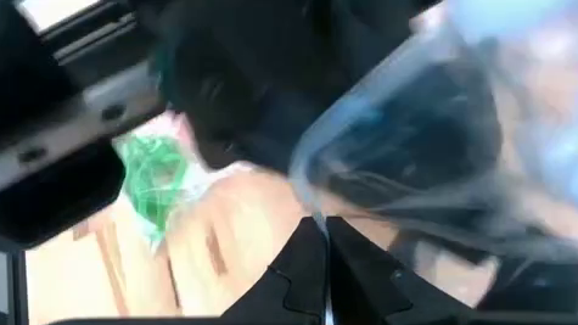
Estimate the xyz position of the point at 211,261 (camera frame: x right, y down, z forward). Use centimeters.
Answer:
(-6.4, 8.1, 32.2)

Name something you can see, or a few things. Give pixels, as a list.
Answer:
- clear bag (318, 197)

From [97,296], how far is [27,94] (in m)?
0.296

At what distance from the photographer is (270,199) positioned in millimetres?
332

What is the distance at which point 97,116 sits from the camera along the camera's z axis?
105 mm

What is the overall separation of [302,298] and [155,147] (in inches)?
13.29

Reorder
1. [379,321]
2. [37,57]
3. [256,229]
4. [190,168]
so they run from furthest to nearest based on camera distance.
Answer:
[190,168] → [256,229] → [37,57] → [379,321]

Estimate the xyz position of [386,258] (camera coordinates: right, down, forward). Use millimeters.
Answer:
(20, 19, 79)

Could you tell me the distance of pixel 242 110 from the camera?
0.333ft

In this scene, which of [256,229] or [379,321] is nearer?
[379,321]

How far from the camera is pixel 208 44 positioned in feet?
0.300

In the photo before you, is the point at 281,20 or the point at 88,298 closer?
the point at 281,20

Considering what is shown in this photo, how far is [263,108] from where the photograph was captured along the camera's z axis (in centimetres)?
10.2

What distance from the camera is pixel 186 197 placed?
35.1cm

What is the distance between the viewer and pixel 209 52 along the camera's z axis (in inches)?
3.62

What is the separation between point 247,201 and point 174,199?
0.218ft

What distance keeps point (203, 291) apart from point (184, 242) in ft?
0.152

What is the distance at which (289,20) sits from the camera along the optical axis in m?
0.098
